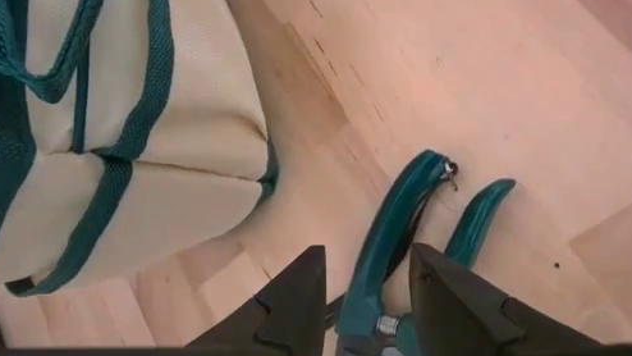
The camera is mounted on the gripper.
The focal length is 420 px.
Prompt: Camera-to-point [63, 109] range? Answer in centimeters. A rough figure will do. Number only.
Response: 12

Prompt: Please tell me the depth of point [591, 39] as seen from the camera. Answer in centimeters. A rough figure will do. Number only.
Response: 17

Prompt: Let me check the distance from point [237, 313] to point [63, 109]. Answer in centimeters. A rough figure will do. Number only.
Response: 9

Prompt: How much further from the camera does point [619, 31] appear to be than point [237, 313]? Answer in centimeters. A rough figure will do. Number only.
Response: 10

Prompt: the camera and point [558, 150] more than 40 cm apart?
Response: No

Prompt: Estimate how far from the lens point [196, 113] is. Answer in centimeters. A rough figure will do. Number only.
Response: 17

